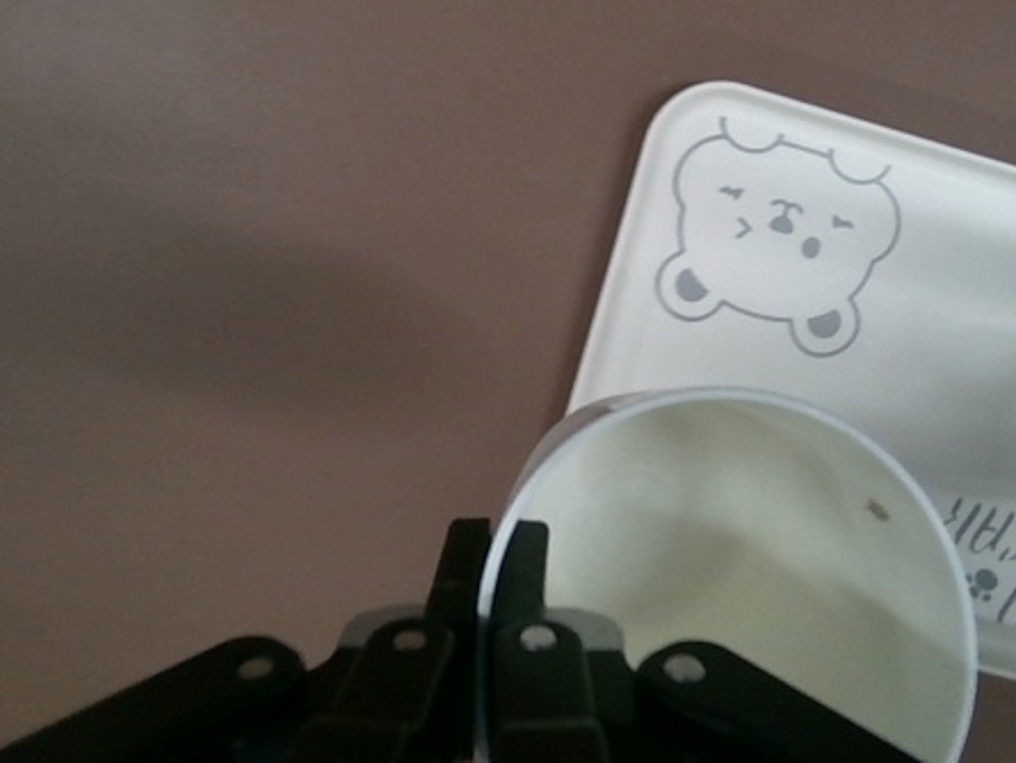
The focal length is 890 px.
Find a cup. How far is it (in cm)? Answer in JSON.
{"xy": [734, 519], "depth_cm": 19.8}
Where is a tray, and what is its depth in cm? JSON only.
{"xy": [932, 291], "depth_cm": 39.2}
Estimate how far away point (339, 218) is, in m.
0.385
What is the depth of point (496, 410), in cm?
39.2
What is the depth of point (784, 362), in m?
0.392
